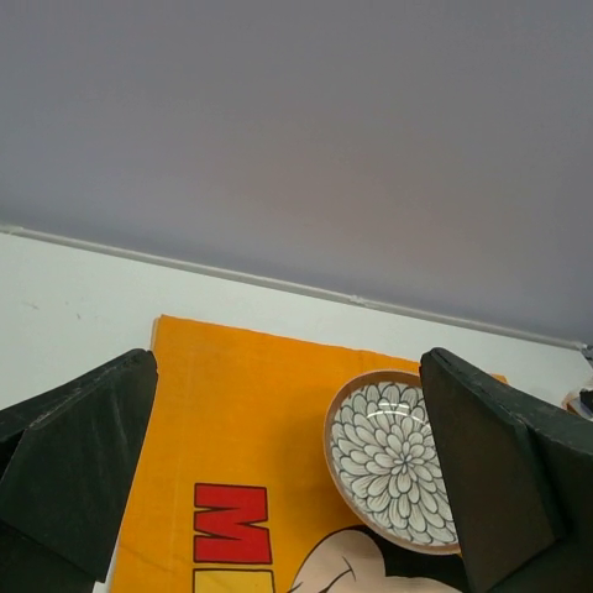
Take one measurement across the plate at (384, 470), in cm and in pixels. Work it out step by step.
Physical size: about 18.6 cm
Opposite edges: (362, 374), (403, 546)
Size in the image = sqrt((403 - 362)^2 + (546 - 374)^2) = 177 px
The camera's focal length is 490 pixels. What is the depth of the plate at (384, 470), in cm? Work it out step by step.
Distance = focal length * physical size / size in the image = 490 * 18.6 / 177 = 51.5 cm
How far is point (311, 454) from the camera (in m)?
0.555
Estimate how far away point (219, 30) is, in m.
0.556
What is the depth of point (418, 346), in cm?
78.6
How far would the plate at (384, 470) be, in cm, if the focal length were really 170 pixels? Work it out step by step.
Distance = focal length * physical size / size in the image = 170 * 18.6 / 177 = 17.9 cm
